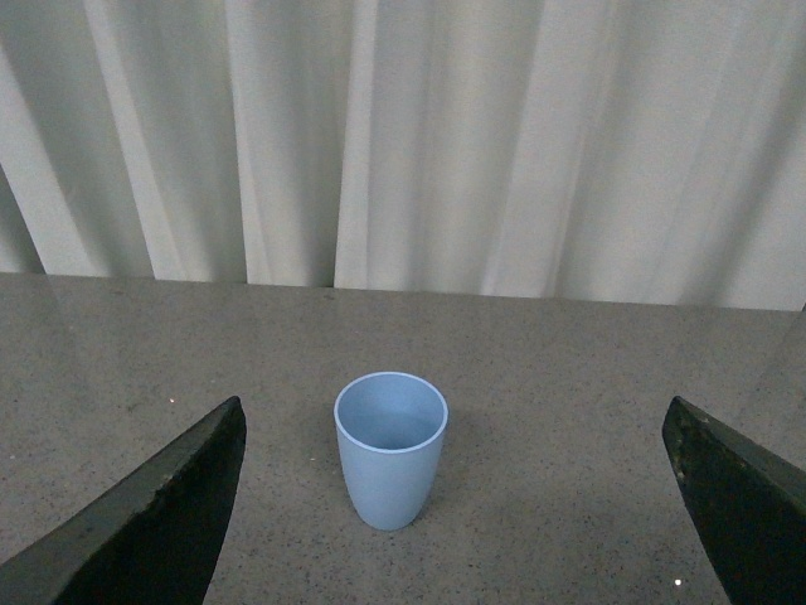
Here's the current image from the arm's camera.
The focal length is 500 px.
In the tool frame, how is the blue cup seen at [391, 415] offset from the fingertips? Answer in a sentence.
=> Measured from the fingertips in the gripper's own frame, the blue cup seen at [391, 415] lies 17 mm to the left, 199 mm down and 223 mm forward.
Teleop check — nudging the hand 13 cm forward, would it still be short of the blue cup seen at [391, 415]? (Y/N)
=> Y.
